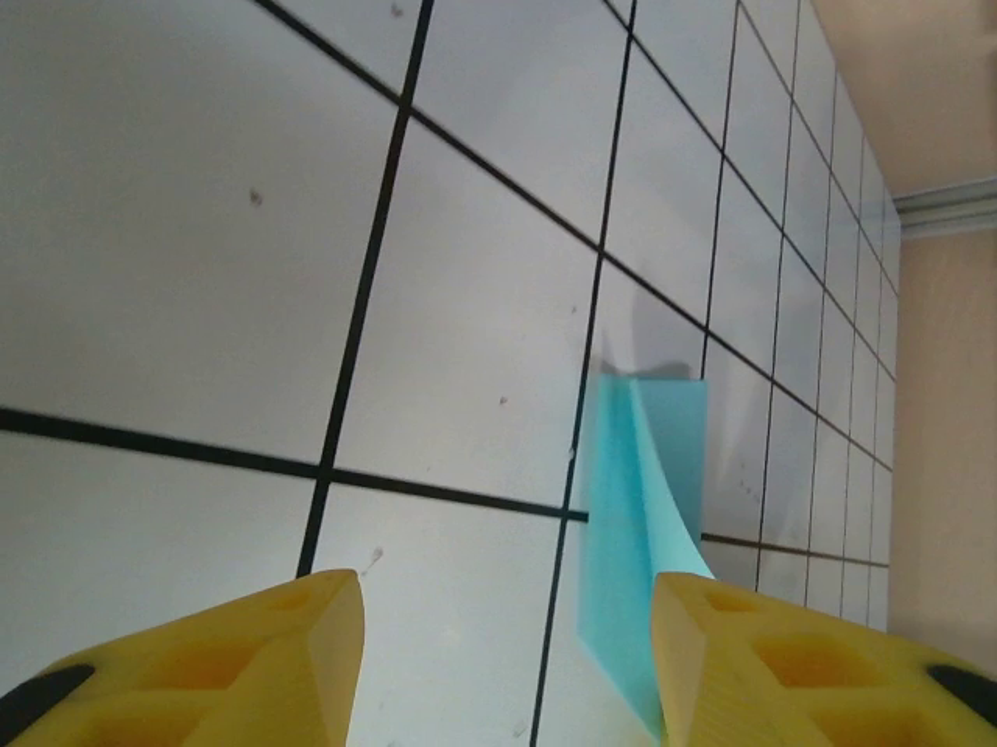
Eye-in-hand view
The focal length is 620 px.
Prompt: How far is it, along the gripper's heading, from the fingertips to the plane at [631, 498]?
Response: 0.133 metres

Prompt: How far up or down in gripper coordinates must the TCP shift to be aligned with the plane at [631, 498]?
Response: down by 0.083 metres

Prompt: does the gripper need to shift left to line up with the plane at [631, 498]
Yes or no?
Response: no

